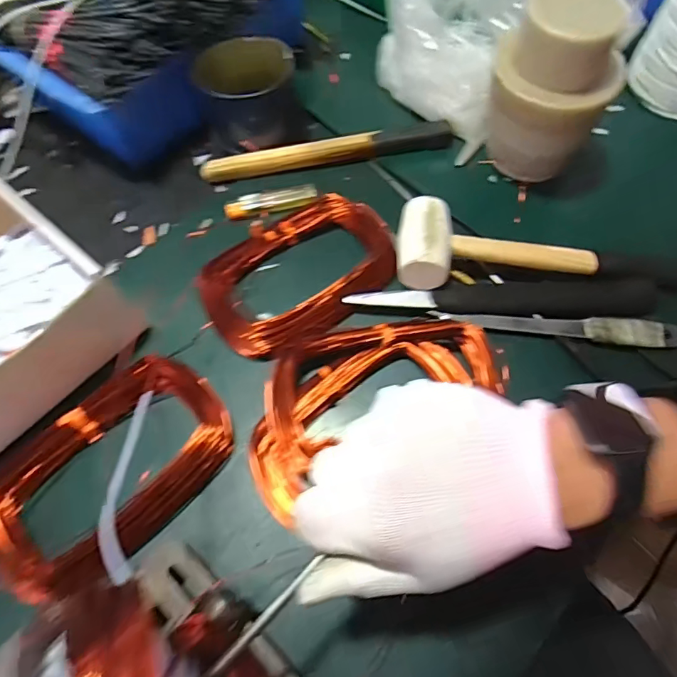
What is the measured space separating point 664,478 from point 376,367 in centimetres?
21.9

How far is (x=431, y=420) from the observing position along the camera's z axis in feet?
0.809

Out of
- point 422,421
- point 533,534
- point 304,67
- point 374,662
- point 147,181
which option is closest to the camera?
point 533,534

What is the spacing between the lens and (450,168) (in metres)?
0.493

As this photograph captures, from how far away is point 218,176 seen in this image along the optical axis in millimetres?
504

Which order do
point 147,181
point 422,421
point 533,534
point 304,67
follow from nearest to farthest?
point 533,534 → point 422,421 → point 147,181 → point 304,67

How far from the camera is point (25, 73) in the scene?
479 mm

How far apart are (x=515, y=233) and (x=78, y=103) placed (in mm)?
421

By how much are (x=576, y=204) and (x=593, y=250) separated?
63mm

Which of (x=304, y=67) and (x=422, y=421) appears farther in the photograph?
(x=304, y=67)

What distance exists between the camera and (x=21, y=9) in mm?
480

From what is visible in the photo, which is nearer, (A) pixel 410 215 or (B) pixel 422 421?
(B) pixel 422 421

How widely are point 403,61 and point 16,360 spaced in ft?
1.490

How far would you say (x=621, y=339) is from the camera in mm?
385

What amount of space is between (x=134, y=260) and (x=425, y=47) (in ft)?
1.174

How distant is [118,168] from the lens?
532 mm

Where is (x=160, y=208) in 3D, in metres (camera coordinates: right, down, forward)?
(-0.180, -0.134, 0.507)

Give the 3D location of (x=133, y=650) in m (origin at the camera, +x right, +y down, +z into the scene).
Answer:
(-0.071, 0.109, 0.178)

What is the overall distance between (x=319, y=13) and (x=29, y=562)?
686mm

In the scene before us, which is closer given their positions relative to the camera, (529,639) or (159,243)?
(529,639)

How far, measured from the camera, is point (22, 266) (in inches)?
17.36

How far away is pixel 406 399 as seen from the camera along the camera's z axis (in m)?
0.256

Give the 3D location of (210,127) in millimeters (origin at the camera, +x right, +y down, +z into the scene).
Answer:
(-138, -233, 533)
